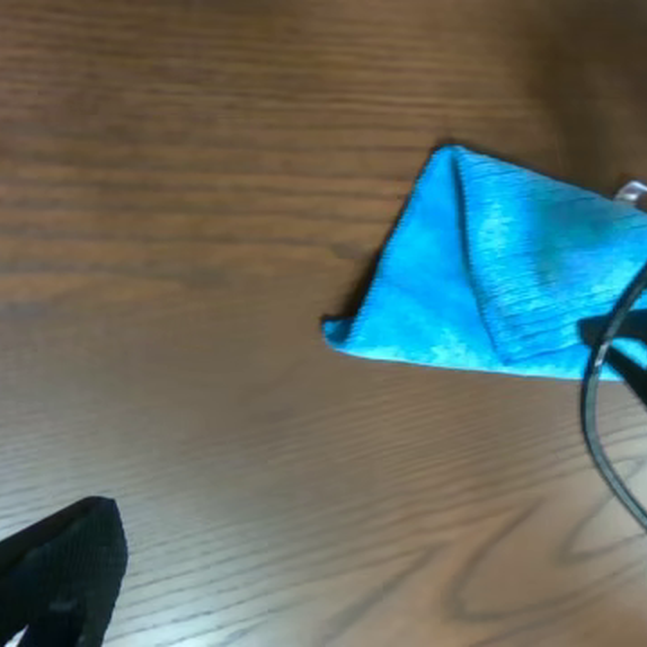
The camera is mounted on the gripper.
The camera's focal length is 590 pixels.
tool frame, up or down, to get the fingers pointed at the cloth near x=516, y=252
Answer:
down
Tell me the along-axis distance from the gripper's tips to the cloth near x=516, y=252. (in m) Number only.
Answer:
0.279
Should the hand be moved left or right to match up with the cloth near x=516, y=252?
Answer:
right
